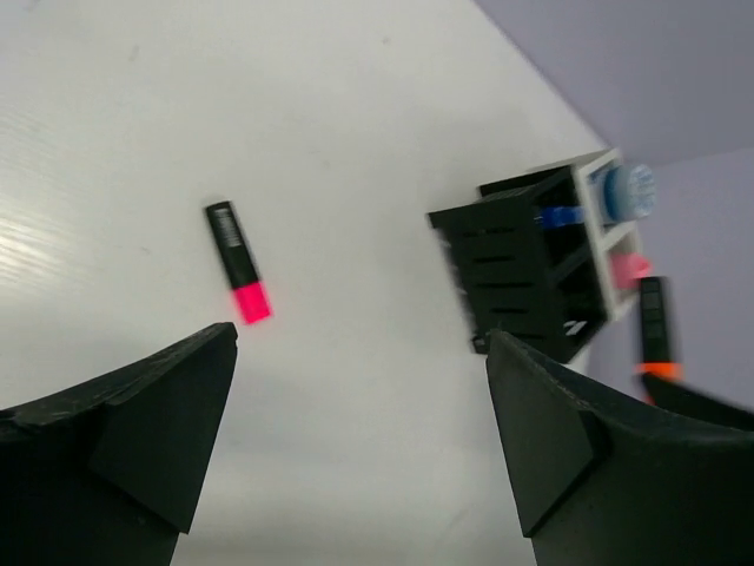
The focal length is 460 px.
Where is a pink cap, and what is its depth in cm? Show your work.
Position in the image: (252, 303)
Edge pixels: (246, 285), (260, 320)
Apparent size = √((260 − 246)² + (320 − 285)²) = 38 px
True size ≈ 3.2 cm
Depth = focal length × true size ÷ apparent size = 460 × 3.2 ÷ 38 = 38.7 cm
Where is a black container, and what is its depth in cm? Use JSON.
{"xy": [501, 264], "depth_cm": 48.7}
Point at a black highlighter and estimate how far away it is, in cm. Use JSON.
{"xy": [654, 333], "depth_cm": 36.1}
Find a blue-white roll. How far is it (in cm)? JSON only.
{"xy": [636, 189], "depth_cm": 50.2}
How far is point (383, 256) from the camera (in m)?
0.50
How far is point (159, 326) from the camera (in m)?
0.36
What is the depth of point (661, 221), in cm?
78.0
